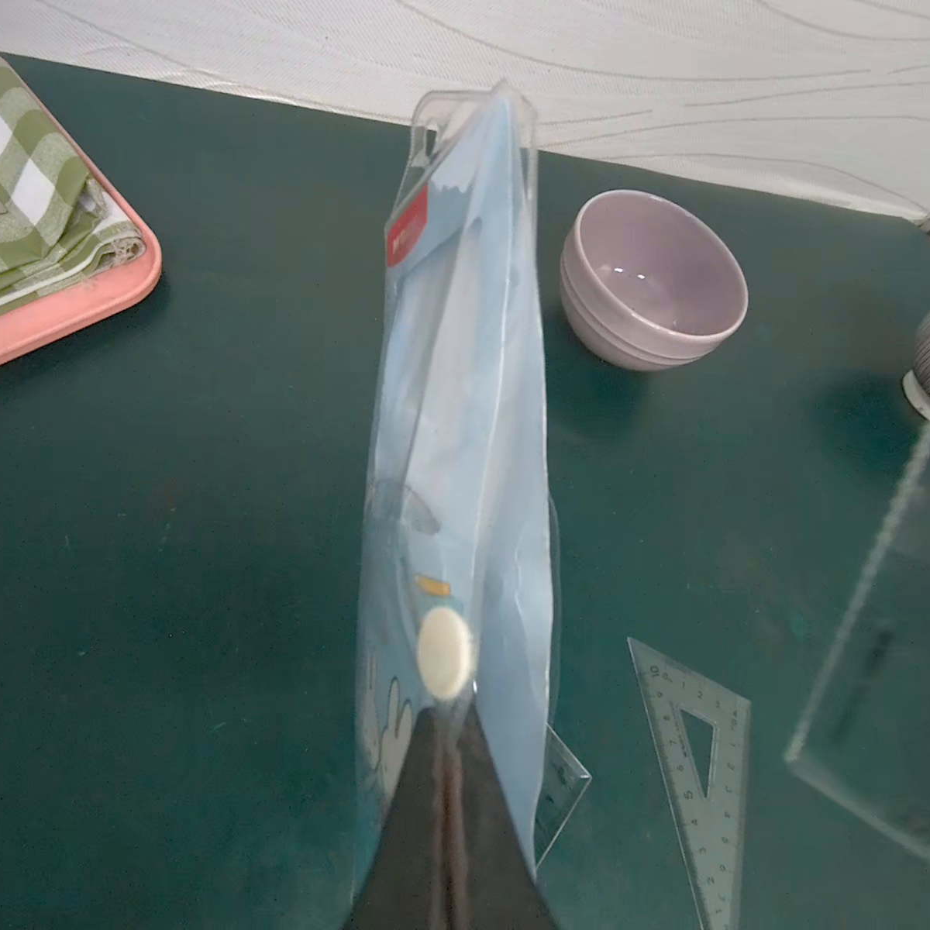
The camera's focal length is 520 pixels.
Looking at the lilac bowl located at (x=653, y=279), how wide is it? 0.111 m
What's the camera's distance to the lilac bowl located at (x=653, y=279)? 0.347 m
